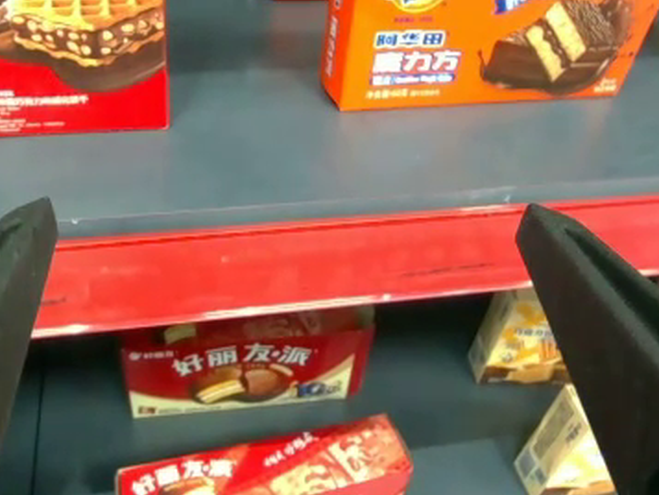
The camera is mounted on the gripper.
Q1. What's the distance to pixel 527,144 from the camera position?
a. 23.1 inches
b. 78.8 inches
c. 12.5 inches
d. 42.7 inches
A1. c. 12.5 inches

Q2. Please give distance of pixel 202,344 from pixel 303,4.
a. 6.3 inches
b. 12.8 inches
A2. b. 12.8 inches

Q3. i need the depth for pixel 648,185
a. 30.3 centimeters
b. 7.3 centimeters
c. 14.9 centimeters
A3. a. 30.3 centimeters

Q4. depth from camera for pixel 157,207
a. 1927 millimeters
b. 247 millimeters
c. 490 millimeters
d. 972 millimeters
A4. b. 247 millimeters

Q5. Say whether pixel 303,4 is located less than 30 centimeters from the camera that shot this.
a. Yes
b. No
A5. b. No

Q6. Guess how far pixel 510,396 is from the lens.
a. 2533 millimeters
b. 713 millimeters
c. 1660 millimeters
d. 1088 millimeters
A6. b. 713 millimeters

